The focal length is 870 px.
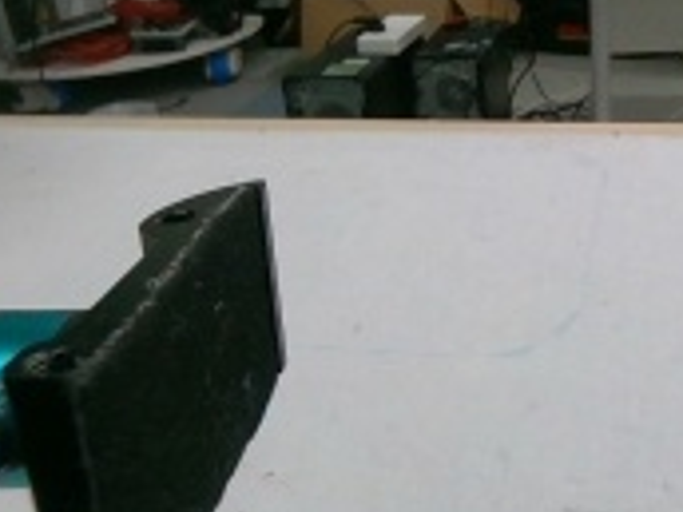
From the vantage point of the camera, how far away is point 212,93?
114.95 inches

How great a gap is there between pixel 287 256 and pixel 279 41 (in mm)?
3100

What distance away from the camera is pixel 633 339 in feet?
0.897

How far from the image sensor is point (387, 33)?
1.763 m

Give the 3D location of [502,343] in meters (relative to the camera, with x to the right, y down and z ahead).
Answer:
(0.053, 0.029, 0.285)

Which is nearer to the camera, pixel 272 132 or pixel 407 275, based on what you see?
pixel 407 275

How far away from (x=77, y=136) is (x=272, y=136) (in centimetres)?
12.0

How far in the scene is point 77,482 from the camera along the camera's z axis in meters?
0.071

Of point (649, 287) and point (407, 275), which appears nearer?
point (649, 287)

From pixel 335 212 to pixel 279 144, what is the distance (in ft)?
0.345

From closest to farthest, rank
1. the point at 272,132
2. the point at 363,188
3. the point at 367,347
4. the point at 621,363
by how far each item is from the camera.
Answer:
1. the point at 621,363
2. the point at 367,347
3. the point at 363,188
4. the point at 272,132

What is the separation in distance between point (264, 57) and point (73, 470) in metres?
3.270

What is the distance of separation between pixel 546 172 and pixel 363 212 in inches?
3.50

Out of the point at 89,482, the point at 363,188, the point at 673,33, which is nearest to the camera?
the point at 89,482

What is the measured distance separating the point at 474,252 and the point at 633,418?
0.117m

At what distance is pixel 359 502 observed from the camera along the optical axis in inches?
9.19

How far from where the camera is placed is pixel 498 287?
12.42 inches

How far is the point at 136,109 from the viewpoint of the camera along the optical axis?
2.790 m

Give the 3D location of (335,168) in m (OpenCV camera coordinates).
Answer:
(-0.002, -0.044, 0.444)

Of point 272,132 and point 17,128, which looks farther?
point 17,128

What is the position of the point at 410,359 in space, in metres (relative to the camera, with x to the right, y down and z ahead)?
(0.023, 0.033, 0.286)

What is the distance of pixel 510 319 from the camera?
0.973ft

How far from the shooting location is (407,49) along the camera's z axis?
1.776m
